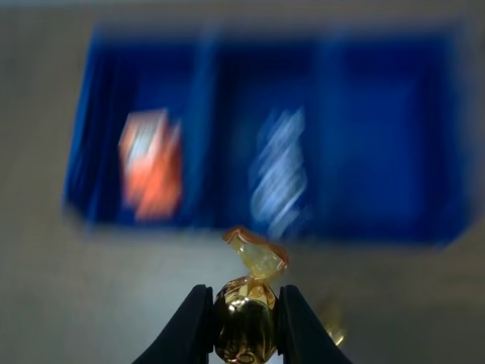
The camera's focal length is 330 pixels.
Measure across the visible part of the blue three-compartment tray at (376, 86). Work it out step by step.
Actual span: about 29.9 cm
Edge pixels: (73, 140), (467, 135)
Span in pixels = sqrt((467 - 73)^2 + (140 - 135)^2) = 394 px
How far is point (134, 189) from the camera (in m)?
0.289
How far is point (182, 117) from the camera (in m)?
0.334
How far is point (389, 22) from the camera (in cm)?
36.5
